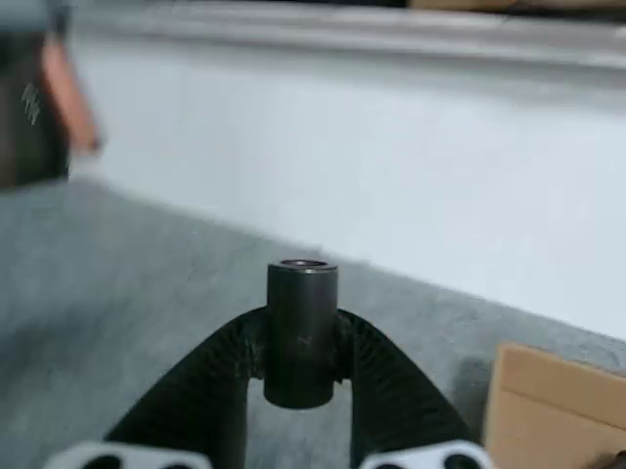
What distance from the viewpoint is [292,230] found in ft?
1.822

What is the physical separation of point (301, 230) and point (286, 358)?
0.438 metres

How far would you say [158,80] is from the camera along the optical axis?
23.10 inches

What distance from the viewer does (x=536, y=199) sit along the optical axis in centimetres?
41.6

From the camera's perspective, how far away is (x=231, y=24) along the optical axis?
48.9 cm

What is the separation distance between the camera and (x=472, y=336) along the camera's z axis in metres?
0.401

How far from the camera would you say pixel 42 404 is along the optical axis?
0.280 metres

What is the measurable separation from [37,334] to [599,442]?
414 mm

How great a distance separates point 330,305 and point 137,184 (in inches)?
24.64

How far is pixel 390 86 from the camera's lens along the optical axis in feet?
1.469

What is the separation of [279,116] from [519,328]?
34.3 centimetres

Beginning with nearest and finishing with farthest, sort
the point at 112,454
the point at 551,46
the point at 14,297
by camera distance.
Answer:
the point at 112,454, the point at 551,46, the point at 14,297

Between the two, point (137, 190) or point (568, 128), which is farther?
point (137, 190)

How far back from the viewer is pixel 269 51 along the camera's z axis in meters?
0.498

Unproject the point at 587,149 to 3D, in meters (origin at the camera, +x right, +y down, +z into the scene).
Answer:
(0.228, -0.075, 0.384)

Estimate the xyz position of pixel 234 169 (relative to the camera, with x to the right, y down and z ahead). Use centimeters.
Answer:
(-11.7, -8.5, 56.9)

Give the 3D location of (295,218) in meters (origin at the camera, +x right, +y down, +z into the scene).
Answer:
(-0.036, -0.021, 0.548)

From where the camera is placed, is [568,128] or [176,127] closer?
[568,128]

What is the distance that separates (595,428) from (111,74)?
685mm

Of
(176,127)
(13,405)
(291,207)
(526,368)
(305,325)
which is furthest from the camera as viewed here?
(176,127)

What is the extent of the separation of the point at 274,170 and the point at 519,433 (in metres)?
0.377

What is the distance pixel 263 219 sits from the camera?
0.572 m

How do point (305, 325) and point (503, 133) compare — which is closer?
point (305, 325)
